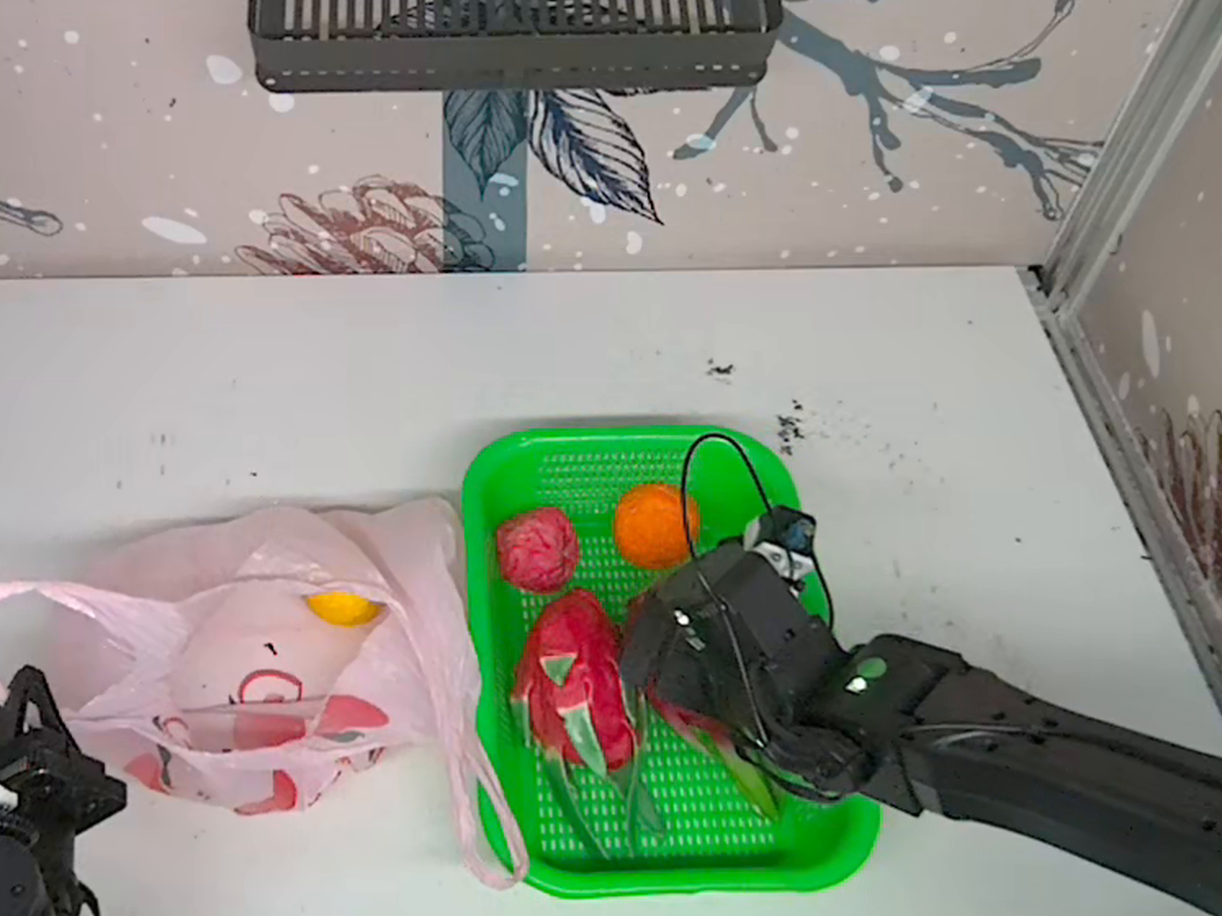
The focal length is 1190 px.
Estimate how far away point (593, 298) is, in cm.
126.3
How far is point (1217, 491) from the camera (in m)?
1.037
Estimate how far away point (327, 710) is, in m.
0.856
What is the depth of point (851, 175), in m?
1.214
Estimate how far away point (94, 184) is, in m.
1.189
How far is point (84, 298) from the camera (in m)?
1.252
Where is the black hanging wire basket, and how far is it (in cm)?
(403, 2), 110.3 cm
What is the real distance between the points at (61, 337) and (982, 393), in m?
0.927
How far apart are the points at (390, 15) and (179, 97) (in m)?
0.217
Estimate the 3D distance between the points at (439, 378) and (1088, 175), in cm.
68.5
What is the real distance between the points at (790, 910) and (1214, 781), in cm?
40.6
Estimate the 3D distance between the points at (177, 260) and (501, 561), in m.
0.524
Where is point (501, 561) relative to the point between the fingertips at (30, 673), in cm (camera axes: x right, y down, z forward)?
30.1, -3.1, 24.7
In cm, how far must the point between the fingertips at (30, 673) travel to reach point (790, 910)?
54.7
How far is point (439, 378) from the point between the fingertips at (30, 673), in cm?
55.7
